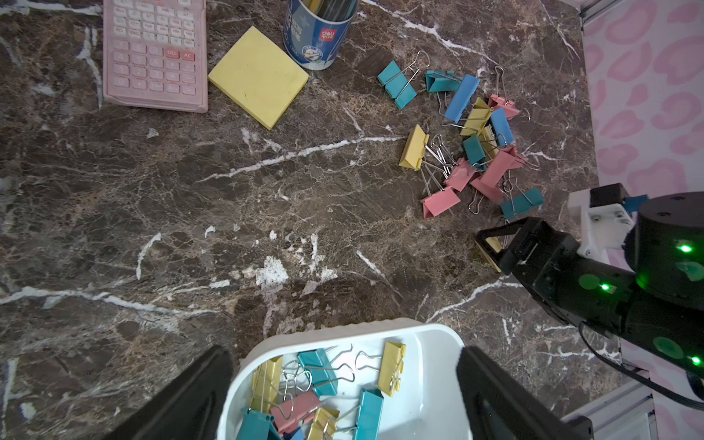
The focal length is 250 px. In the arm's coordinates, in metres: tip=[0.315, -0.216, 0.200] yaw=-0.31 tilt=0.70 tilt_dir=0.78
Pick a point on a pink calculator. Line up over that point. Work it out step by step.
Pink calculator: at (156, 54)
Going straight down, the gripper lands at: (281, 292)
Error right in the image: about -0.123 m
Error up in the image: about 0.211 m
Image right, in the arm's axes = (cos(yaw), sin(yaw)) = (cos(-0.31), sin(-0.31)) = (0.952, -0.305)
Image up, in the arm's axes = (-sin(yaw), cos(yaw)) = (0.305, 0.952)
Move = error right * image right + error up * image up = -0.123 * (0.952, -0.305) + 0.211 * (0.305, 0.952) = (-0.053, 0.238) m
Target = tip + move = (0.315, -0.216) + (-0.053, 0.238) = (0.262, 0.022) m
Distance to move = sqrt((-0.053)^2 + 0.238^2) = 0.244 m
Lined up already (within 0.02 m)? 0.244 >= 0.02, so no
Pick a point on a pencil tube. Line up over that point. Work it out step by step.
Pencil tube: at (320, 34)
Going straight down, the gripper lands at: (281, 292)
Error right in the image: about 0.021 m
Error up in the image: about 0.241 m
Image right, in the arm's axes = (cos(yaw), sin(yaw)) = (cos(-0.31), sin(-0.31)) = (0.952, -0.305)
Image up, in the arm's axes = (-sin(yaw), cos(yaw)) = (0.305, 0.952)
Move = error right * image right + error up * image up = 0.021 * (0.952, -0.305) + 0.241 * (0.305, 0.952) = (0.093, 0.223) m
Target = tip + move = (0.315, -0.216) + (0.093, 0.223) = (0.408, 0.007) m
Distance to move = sqrt(0.093^2 + 0.223^2) = 0.242 m
Lined up already (within 0.02 m)? 0.242 >= 0.02, so no
